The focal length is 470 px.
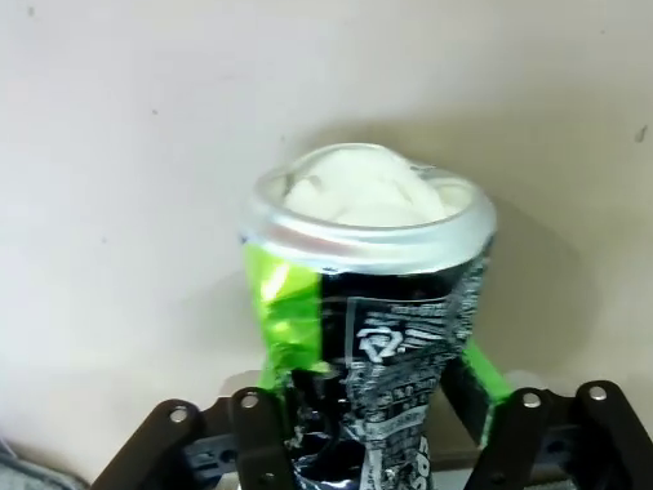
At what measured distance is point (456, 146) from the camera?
0.406ft

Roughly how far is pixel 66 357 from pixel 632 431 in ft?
0.75

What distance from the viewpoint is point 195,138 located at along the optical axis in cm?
13.8

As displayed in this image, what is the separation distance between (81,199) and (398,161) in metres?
0.12

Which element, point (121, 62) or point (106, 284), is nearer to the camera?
point (121, 62)

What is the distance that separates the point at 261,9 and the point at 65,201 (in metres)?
0.10

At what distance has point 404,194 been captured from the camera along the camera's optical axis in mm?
98

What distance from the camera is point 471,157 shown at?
4.88 inches

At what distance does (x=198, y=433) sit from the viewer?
9.9cm

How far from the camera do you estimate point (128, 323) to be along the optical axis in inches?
7.09

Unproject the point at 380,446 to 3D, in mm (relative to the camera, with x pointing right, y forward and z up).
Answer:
(14, 116, -54)

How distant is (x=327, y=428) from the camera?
0.12 metres

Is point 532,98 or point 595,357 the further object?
point 595,357

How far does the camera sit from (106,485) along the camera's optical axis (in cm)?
8.0

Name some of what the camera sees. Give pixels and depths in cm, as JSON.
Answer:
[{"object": "crumpled black can", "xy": [369, 316], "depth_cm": 9.7}]

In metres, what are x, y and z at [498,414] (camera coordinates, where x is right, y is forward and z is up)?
(0.039, 0.098, -0.039)

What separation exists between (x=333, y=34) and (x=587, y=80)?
7.0cm

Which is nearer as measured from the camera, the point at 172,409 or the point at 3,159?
the point at 172,409
